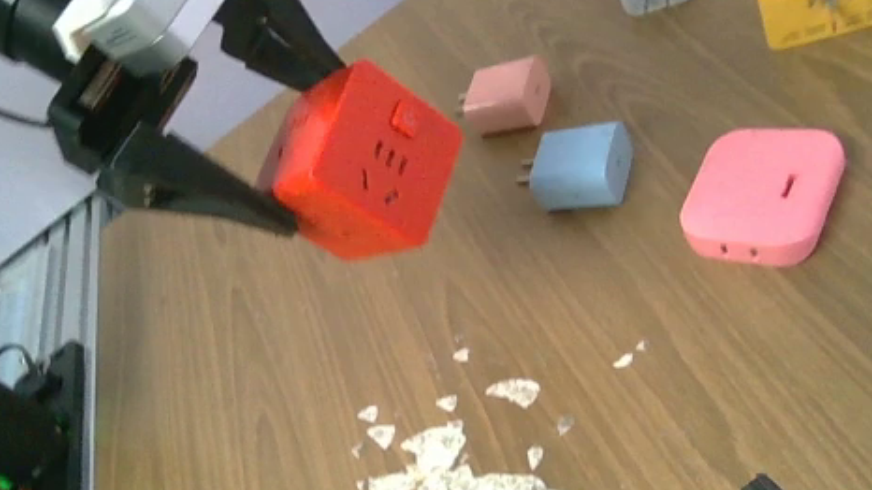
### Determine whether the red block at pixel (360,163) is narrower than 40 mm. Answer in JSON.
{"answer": false}

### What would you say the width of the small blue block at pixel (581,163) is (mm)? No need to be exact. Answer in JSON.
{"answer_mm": 52}

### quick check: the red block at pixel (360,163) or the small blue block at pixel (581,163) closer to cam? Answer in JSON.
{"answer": "red block"}

